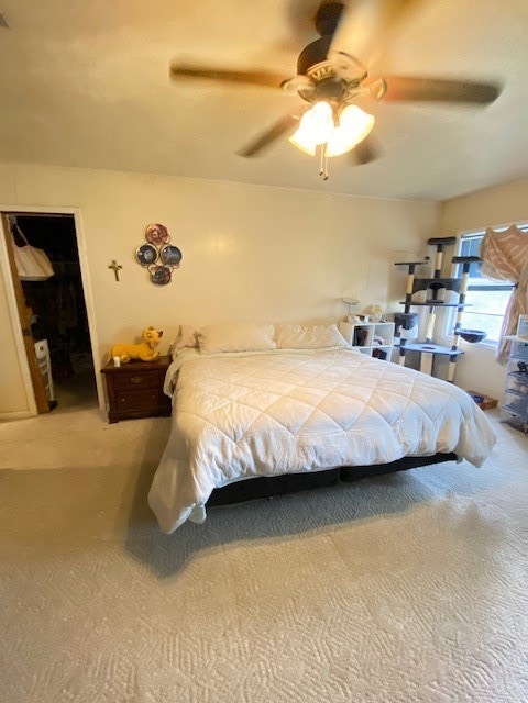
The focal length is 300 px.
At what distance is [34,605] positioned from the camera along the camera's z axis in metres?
1.26

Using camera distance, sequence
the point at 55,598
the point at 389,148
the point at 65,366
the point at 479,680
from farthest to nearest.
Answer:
the point at 65,366 > the point at 389,148 > the point at 55,598 > the point at 479,680

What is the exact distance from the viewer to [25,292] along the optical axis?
4473mm

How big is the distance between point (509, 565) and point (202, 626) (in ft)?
4.74

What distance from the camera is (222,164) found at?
106 inches

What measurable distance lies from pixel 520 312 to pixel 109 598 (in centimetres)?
389

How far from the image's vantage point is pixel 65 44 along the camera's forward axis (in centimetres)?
132

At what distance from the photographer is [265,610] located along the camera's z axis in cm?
126

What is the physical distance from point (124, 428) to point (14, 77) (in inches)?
96.4

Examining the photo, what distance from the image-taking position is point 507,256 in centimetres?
304

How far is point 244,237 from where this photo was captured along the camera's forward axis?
3346 mm

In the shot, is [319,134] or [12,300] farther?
[12,300]

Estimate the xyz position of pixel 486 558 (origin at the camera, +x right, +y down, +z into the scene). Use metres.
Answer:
(1.09, 1.02, 1.49)

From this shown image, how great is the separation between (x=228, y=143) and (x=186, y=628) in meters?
2.85

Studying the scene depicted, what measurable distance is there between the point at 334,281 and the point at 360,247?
52 centimetres

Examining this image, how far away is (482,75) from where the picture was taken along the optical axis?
60.1 inches

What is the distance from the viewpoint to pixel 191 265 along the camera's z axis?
3.23 metres

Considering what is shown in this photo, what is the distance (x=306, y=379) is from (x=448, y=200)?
333 cm

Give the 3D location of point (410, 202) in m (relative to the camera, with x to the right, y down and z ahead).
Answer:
(1.84, -1.86, 3.80)

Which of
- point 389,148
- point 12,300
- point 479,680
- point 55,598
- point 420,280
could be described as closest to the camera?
point 479,680

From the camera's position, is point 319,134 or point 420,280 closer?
point 319,134

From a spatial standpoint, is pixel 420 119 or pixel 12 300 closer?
pixel 420 119

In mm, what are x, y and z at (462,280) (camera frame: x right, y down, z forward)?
(2319, -829, 3549)
